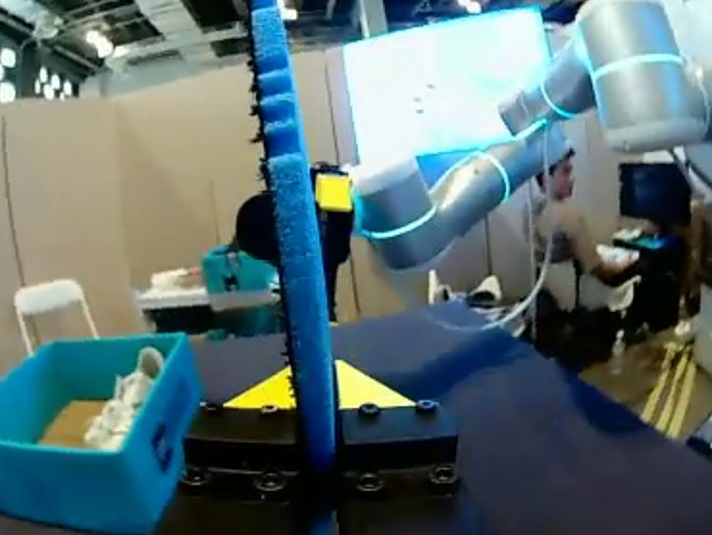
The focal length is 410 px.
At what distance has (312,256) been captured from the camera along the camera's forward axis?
0.074 m

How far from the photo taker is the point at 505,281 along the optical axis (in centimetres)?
226.8

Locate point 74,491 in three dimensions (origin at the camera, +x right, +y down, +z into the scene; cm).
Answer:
(-31.3, 27.7, 33.6)

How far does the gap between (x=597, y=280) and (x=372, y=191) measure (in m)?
1.737

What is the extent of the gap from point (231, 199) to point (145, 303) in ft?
3.015

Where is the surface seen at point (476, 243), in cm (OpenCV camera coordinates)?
(68.5, -12.4, 225.3)

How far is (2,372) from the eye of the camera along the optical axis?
1.594 m

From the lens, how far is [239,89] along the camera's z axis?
221.1 centimetres

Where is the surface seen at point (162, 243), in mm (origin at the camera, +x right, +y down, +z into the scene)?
(-1262, -130, 2458)

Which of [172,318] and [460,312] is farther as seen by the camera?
[172,318]

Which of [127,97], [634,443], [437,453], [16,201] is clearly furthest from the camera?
[127,97]

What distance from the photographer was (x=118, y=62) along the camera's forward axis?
5.732 m

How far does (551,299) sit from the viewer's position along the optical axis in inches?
85.09

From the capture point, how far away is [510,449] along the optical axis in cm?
49.0

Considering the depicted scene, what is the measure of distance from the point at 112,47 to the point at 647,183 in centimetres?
774.7

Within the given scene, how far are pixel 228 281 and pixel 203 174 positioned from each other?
0.989 m

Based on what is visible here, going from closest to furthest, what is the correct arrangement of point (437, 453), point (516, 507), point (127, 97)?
point (437, 453)
point (516, 507)
point (127, 97)

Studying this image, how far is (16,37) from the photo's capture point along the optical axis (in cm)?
420.2

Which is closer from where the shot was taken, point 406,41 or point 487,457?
point 487,457

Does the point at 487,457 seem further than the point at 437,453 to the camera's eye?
Yes

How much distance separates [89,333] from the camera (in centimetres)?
212.6

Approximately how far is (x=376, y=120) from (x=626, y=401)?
1.873m

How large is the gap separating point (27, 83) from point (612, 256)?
797.6 centimetres
